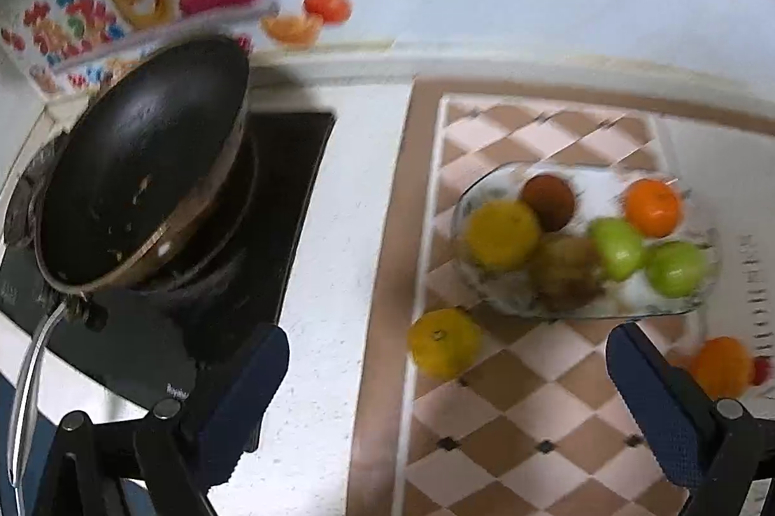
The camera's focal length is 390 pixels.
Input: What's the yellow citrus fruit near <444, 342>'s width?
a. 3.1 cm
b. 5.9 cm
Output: b
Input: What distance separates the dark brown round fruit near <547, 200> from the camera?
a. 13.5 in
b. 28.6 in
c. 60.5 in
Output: a
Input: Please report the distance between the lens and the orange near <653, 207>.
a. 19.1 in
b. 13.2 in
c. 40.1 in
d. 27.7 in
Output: b
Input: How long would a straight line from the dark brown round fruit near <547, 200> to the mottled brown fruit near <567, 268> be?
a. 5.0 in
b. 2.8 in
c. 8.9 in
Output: b
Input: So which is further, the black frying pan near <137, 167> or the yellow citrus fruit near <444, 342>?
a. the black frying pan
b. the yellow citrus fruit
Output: a
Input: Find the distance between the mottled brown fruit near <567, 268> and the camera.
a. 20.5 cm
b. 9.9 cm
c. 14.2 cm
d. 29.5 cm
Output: d
